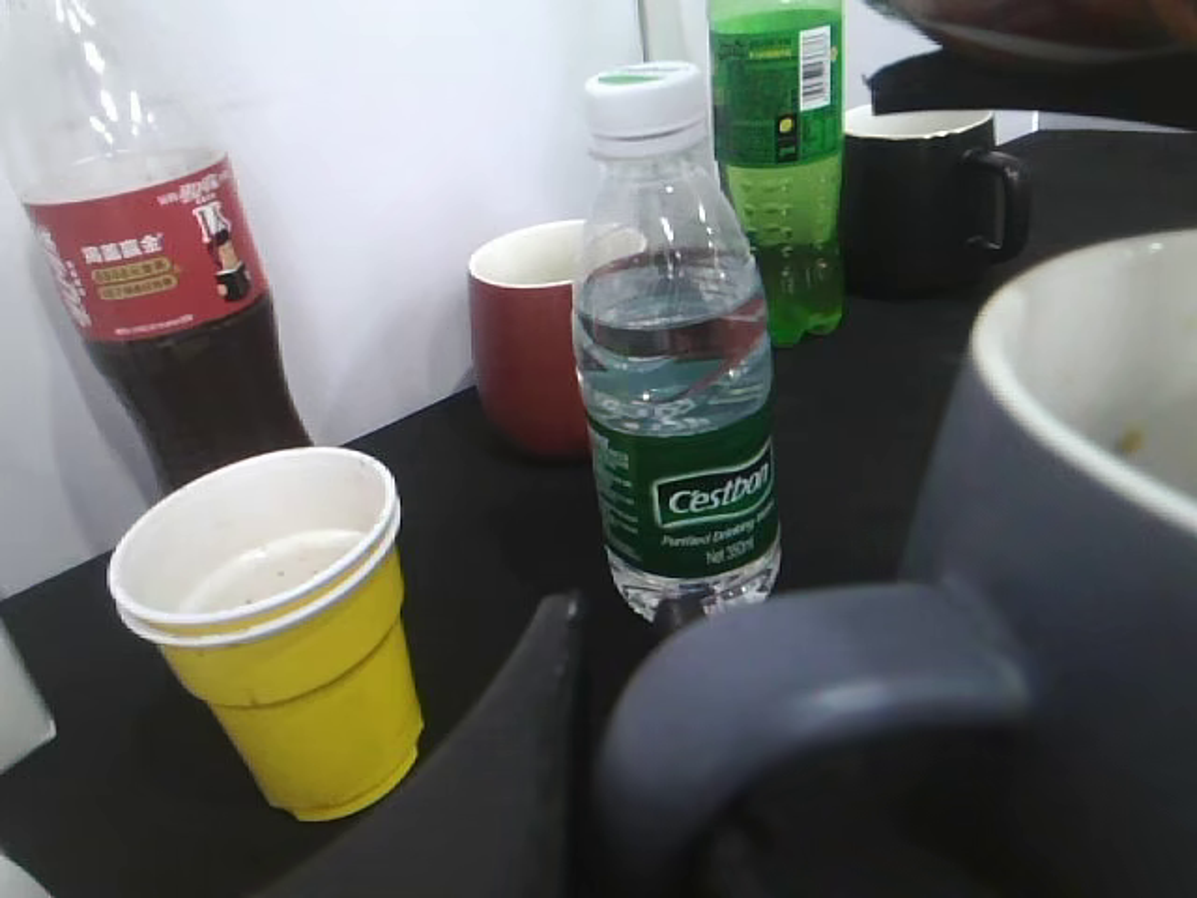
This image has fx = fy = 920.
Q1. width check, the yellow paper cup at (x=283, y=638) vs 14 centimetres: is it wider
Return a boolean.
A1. False

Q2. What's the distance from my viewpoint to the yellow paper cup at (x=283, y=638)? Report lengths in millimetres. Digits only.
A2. 212

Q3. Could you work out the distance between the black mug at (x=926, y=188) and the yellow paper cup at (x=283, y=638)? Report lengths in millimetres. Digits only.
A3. 383

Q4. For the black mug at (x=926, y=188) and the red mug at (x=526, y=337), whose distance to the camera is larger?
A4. black mug

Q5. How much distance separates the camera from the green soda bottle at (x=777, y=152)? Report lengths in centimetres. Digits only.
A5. 41.6

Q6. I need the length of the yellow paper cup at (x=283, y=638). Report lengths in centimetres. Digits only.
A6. 9.7

